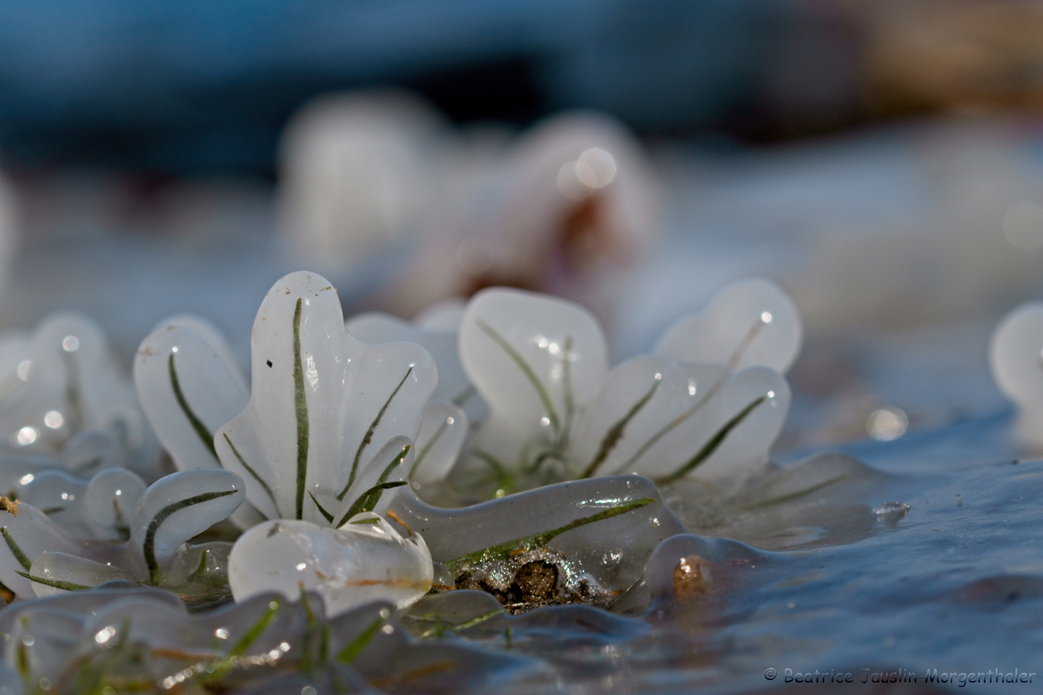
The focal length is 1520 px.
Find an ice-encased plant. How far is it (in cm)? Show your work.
Pixel: (326, 454)
Edges: (314, 275), (336, 610)
Size in the image = √((336 - 314)² + (610 - 275)²) = 336 px
True size ≈ 4.7 cm
Distance = focal length × true size / size in the image = 1520 × 4.7 / 336 = 21.3 cm
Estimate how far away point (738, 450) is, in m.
0.242
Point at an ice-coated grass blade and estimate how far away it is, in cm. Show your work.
Pixel: (299, 410)
Edges: (297, 299), (301, 516)
Size in the image = √((301 - 297)² + (516 - 299)²) = 217 px
True size ≈ 3.0 cm
Distance = focal length × true size / size in the image = 1520 × 3.0 / 217 = 21.0 cm
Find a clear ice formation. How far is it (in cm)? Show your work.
Pixel: (607, 405)
Edges: (466, 370), (776, 432)
Size in the image = √((776 - 466)² + (432 - 370)²) = 316 px
True size ≈ 5.1 cm
Distance = focal length × true size / size in the image = 1520 × 5.1 / 316 = 24.5 cm
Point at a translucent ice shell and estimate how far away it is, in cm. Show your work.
Pixel: (331, 562)
Edges: (228, 560), (433, 568)
Size in the image = √((433 - 228)² + (568 - 560)²) = 205 px
True size ≈ 2.6 cm
Distance = focal length × true size / size in the image = 1520 × 2.6 / 205 = 19.3 cm
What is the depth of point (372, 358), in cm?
21.3
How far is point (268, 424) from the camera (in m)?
0.213
